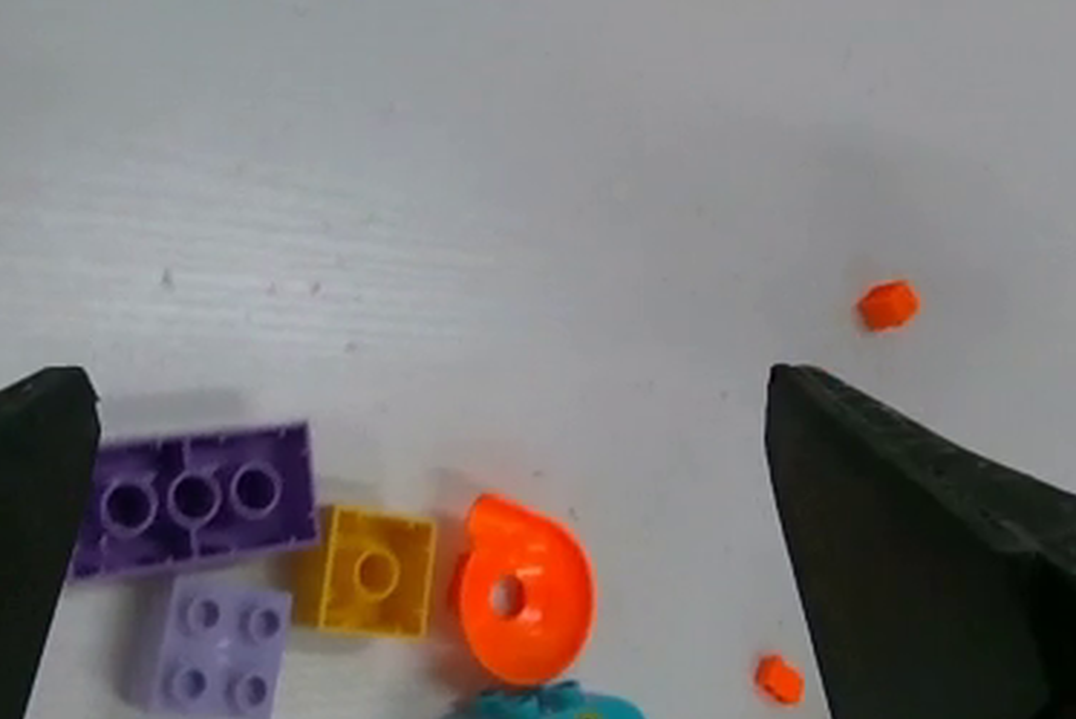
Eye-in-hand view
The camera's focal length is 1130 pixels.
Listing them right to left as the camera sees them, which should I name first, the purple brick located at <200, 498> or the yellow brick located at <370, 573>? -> the yellow brick
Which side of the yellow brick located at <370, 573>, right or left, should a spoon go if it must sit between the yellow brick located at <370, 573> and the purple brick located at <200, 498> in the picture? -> left
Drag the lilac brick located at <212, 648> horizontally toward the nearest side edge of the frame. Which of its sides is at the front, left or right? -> left
